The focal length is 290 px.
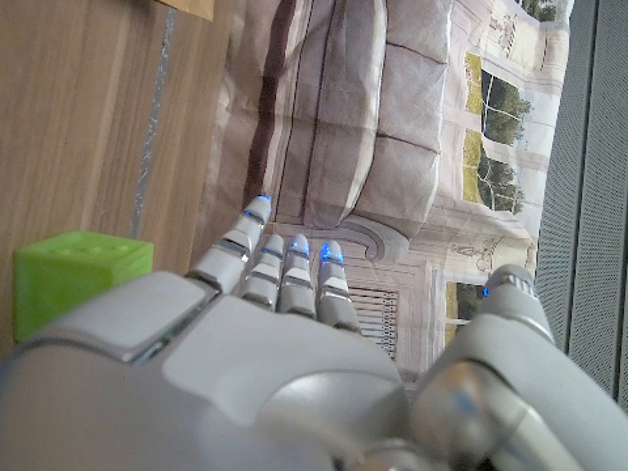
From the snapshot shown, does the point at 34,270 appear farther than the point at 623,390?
No

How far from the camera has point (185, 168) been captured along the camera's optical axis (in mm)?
440

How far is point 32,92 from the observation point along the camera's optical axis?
0.556 feet

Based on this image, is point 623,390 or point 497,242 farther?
point 623,390

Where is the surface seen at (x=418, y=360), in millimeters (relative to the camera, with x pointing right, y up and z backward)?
(228, -252, -613)

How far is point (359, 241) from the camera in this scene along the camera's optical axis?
606 mm

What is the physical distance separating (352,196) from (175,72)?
32.6 centimetres

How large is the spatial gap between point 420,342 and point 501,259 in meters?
0.28

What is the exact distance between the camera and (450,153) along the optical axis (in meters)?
0.59

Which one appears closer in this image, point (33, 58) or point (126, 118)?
point (33, 58)

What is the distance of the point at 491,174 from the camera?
684 mm

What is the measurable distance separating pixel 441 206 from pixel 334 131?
25.7 centimetres

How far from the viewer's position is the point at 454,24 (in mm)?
628

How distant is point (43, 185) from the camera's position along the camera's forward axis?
0.19 m

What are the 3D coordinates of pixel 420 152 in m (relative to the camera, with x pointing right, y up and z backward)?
(0.213, 0.152, -0.572)

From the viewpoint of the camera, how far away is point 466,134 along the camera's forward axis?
2.003ft

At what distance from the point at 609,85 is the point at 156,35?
69.61 inches

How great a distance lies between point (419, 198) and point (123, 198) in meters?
0.49

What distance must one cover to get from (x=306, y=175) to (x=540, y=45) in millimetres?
716

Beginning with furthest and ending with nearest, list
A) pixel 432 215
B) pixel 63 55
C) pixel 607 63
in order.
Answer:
pixel 607 63 → pixel 432 215 → pixel 63 55

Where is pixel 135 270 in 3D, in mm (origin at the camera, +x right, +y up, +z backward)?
(-119, -22, -202)

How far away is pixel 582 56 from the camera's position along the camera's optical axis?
132.4 centimetres

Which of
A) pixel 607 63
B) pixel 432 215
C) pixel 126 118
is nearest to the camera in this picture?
pixel 126 118
